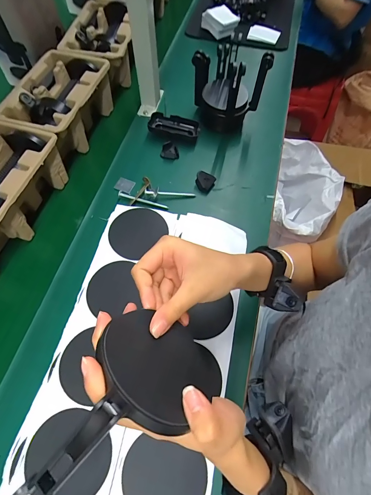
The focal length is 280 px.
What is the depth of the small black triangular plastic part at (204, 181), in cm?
56.0
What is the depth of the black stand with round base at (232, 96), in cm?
58.3
